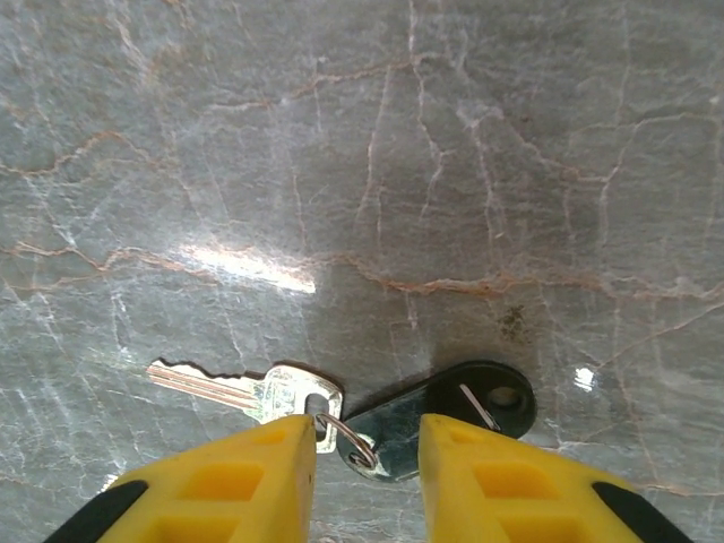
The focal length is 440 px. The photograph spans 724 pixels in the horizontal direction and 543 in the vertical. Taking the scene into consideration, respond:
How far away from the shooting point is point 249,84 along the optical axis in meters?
0.080

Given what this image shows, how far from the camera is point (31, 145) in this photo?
97 mm

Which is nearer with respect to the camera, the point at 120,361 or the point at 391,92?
the point at 391,92

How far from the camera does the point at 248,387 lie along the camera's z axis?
0.110 metres

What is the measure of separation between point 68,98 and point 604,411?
12.8cm

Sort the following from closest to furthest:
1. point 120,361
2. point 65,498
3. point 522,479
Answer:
point 522,479 < point 120,361 < point 65,498

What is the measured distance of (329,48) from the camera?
0.246ft

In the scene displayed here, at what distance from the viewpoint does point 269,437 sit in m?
0.079

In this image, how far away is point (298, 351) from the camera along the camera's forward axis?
10.2 cm

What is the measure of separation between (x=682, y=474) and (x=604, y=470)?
15 millimetres

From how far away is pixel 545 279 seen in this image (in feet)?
0.270

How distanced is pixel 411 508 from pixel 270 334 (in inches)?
2.34

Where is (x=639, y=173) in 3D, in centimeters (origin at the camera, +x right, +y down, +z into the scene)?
(4.5, -1.5, 7.2)

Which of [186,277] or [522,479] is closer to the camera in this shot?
[522,479]

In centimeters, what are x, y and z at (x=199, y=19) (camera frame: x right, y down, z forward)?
(-3.0, -4.4, 7.8)

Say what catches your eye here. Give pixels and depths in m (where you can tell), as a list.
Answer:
- silvery key (226, 387): 0.112 m
- dark fob (464, 407): 0.096 m
- small split ring (345, 438)

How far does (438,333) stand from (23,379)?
0.125 m

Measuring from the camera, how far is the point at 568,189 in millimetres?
75
